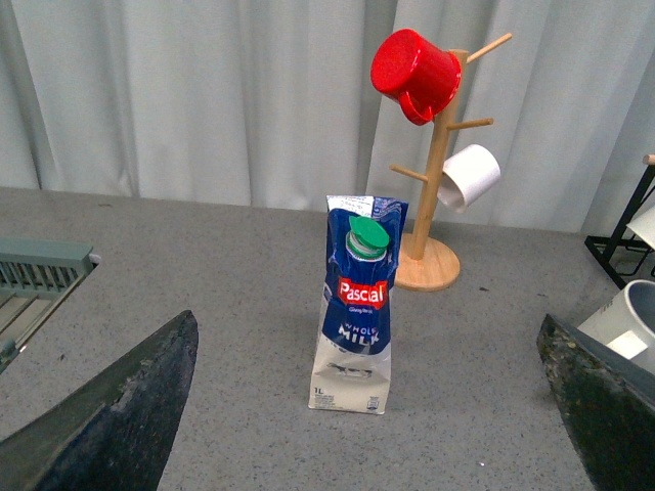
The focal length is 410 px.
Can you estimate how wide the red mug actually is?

~6.6 cm.

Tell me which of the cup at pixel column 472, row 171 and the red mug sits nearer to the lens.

The red mug.

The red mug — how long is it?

~9.2 cm.

